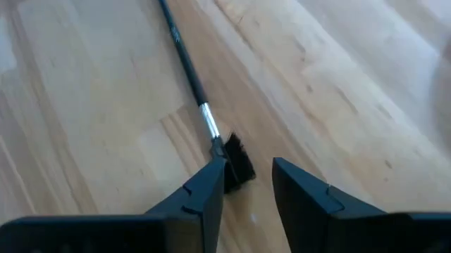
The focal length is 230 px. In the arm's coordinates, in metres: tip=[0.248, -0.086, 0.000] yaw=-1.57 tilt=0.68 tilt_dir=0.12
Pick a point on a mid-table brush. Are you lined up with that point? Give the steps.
Mid-table brush: at (187, 63)
Where the gripper would land if lowered straight down: (252, 168)
Error right in the picture: about -0.037 m
Error up in the picture: about 0.065 m
Picture right, in the arm's axes = (cos(yaw), sin(yaw)) = (cos(-1.57), sin(-1.57)) = (0.001, -1.000)
Picture up, in the arm's axes = (-sin(yaw), cos(yaw)) = (1.000, 0.001)
Move = error right * picture right + error up * picture up = -0.037 * (0.001, -1.000) + 0.065 * (1.000, 0.001) = (0.065, 0.037) m
Target = tip + move = (0.248, -0.086) + (0.065, 0.037) = (0.313, -0.049) m
Length of the move = sqrt(0.065^2 + 0.037^2) = 0.075 m
Lined up (within 0.02 m)? 0.075 >= 0.02, so no
